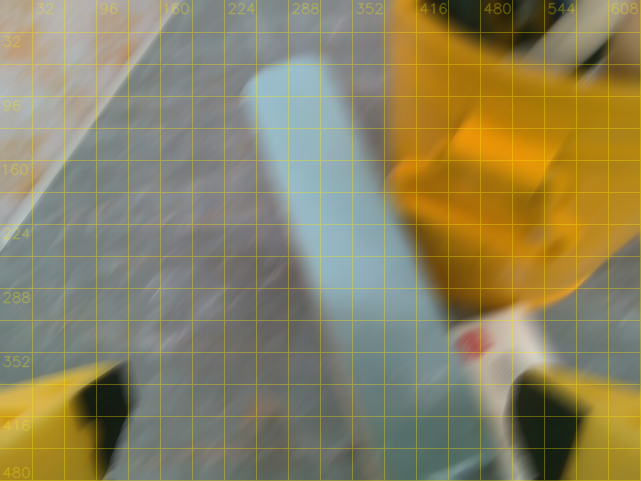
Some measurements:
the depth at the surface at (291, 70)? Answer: Approximately 0.145 m
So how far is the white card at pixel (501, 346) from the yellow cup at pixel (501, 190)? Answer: Approximately 0.074 m
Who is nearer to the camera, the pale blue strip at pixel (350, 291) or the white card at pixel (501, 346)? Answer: The pale blue strip
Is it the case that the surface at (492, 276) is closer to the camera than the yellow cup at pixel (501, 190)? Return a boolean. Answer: False
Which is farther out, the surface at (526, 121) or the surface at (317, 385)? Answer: The surface at (317, 385)
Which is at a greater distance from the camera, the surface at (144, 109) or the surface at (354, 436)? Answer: The surface at (144, 109)
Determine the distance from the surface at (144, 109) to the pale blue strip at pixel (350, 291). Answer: Approximately 0.202 m
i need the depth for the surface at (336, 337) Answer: Approximately 0.111 m
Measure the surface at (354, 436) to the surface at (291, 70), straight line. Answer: Approximately 0.138 m
